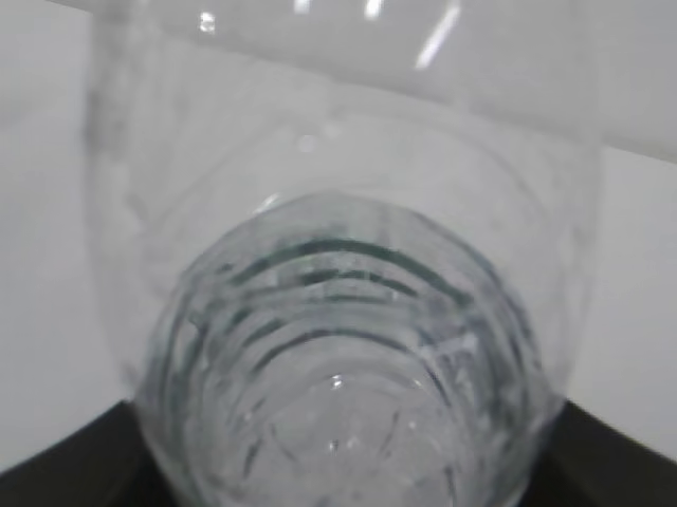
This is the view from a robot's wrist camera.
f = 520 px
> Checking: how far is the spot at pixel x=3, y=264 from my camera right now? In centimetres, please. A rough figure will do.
26
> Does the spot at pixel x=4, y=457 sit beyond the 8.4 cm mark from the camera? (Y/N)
Y.
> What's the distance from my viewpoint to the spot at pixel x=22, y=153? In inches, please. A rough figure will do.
13
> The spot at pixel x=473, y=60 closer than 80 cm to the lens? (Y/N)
Y.
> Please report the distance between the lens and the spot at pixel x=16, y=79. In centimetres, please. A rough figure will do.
40
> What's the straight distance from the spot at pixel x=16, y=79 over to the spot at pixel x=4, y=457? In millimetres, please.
317
